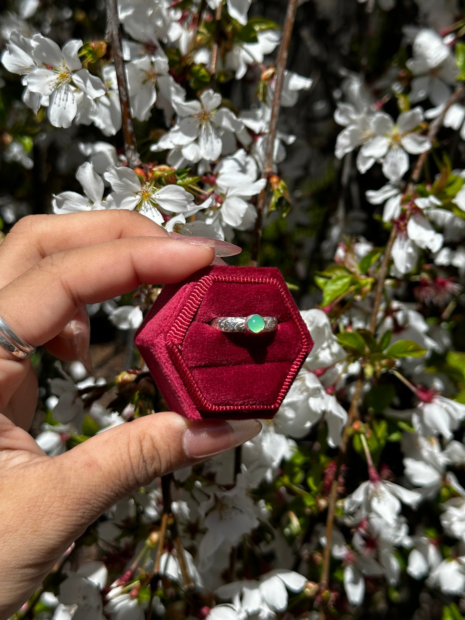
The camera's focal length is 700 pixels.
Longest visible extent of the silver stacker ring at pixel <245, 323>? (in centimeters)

2.0

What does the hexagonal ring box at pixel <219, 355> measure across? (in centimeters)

5.0

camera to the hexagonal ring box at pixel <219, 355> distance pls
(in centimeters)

21.4

